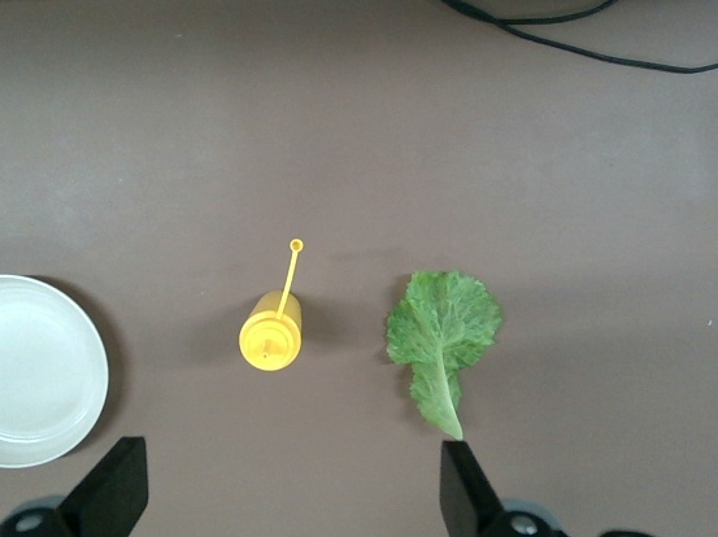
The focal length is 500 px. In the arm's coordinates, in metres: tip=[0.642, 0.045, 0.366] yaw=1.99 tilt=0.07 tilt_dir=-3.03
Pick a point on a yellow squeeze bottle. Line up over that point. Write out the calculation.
Yellow squeeze bottle: at (269, 337)
Where the gripper would land: (311, 309)
Gap right in the picture ≈ -0.030 m
Gap up in the picture ≈ -0.002 m
Picture right, in the arm's axes = (cos(yaw), sin(yaw)) = (cos(1.99), sin(1.99)) = (-0.407, 0.913)
Picture up, in the arm's axes = (-sin(yaw), cos(yaw)) = (-0.913, -0.407)
Move = gap right * picture right + gap up * picture up = -0.030 * (-0.407, 0.913) + (-0.002) * (-0.913, -0.407) = (0.014, -0.027) m
Target = tip + move = (0.642, 0.045) + (0.014, -0.027) = (0.656, 0.018) m
Distance to move = sqrt(0.014^2 + (-0.027)^2) = 0.030 m
Lined up before the move (within 0.02 m)? 0.030 >= 0.02, so no
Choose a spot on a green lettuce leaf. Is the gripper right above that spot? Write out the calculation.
Green lettuce leaf: at (445, 322)
Where the gripper would land: (311, 309)
Gap right in the picture ≈ 0.138 m
Gap up in the picture ≈ -0.014 m
Picture right, in the arm's axes = (cos(yaw), sin(yaw)) = (cos(1.99), sin(1.99)) = (-0.407, 0.913)
Picture up, in the arm's axes = (-sin(yaw), cos(yaw)) = (-0.913, -0.407)
Move = gap right * picture right + gap up * picture up = 0.138 * (-0.407, 0.913) + (-0.014) * (-0.913, -0.407) = (-0.043, 0.132) m
Target = tip + move = (0.642, 0.045) + (-0.043, 0.132) = (0.599, 0.177) m
Distance to move = sqrt((-0.043)^2 + 0.132^2) = 0.139 m
Lined up (within 0.02 m)? 0.139 >= 0.02, so no
